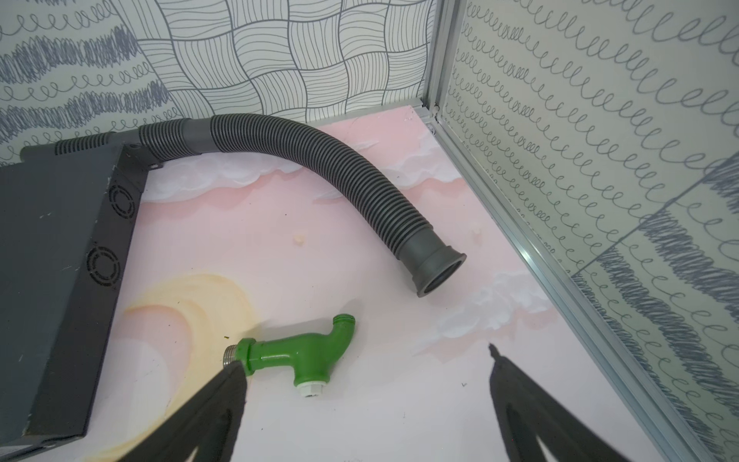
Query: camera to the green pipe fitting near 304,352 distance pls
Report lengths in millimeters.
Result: 207 mm
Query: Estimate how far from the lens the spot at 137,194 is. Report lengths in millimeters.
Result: 325 mm
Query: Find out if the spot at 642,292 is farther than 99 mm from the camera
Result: Yes
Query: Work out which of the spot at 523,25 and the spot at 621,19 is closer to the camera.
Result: The spot at 621,19
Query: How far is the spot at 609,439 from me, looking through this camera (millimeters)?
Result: 193 mm
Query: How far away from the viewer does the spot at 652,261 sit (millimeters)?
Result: 229 mm
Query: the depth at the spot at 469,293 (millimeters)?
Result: 256 mm
